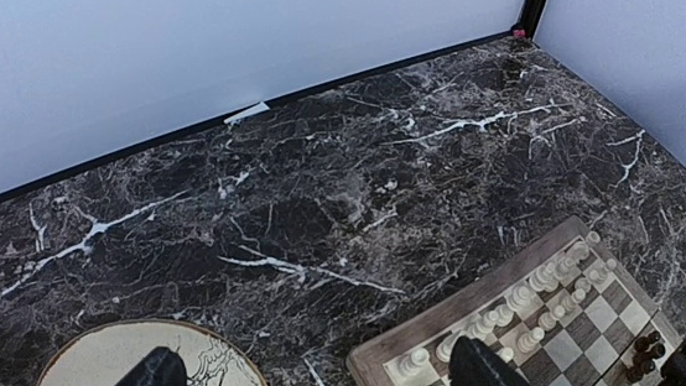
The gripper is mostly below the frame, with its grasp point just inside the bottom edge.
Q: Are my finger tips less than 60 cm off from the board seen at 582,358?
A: Yes.
